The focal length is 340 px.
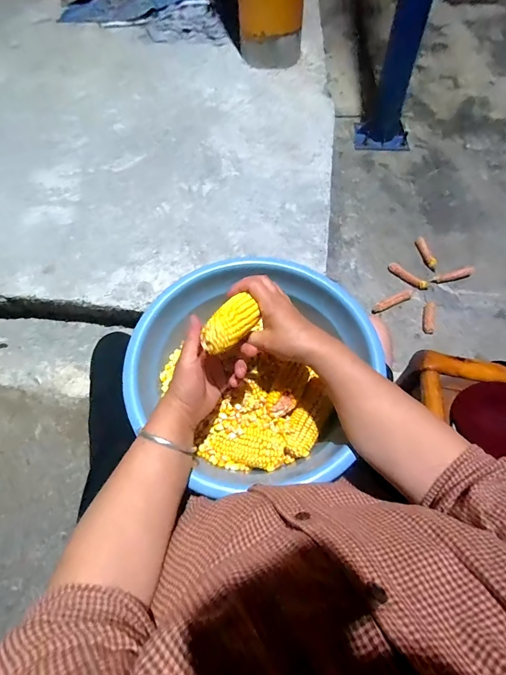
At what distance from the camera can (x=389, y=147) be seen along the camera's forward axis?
1653 mm

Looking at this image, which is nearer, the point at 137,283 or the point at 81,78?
the point at 137,283

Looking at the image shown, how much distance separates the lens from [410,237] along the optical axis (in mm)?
1367

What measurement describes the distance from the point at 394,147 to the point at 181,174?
3.470 feet

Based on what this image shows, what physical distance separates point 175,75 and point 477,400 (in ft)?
6.811

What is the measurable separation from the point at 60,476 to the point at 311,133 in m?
1.549

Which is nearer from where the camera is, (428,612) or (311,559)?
(428,612)

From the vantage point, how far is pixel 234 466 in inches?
18.79

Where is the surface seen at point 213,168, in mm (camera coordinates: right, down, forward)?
(-167, -715, 1414)

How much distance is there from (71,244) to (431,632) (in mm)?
1357

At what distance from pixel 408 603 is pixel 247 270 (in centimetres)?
44.1

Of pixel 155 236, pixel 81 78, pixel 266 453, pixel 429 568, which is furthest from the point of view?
pixel 81 78

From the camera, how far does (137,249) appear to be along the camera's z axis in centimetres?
118.8

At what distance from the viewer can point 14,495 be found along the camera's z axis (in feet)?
2.859

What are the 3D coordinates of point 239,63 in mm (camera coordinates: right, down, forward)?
(-78, -1540, 1856)

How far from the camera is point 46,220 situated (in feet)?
4.158

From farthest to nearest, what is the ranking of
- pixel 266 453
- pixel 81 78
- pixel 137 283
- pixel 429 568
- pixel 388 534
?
pixel 81 78 → pixel 137 283 → pixel 266 453 → pixel 388 534 → pixel 429 568

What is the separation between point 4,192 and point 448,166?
76.85 inches

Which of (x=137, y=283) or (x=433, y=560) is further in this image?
(x=137, y=283)

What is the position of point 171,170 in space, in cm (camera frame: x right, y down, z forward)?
(-34.4, -70.8, 141.8)

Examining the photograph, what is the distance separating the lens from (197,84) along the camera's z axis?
1.770 metres

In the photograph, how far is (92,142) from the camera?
57.07 inches

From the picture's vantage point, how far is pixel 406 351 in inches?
44.11
